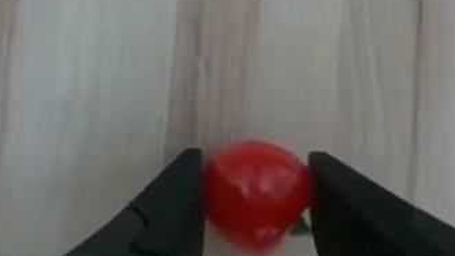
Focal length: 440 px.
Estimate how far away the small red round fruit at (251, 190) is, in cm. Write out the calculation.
Actual span ≈ 2.4 cm
Edges: (210, 159), (296, 224)
Span in the image = √((296 − 210)² + (224 − 159)²) = 108 px
Distance from the camera = focal length × actual span / span in the image = 440 × 2.4 / 108 = 9.8 cm
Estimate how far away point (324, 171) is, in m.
0.093
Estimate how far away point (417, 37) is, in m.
0.125
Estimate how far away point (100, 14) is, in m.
0.104
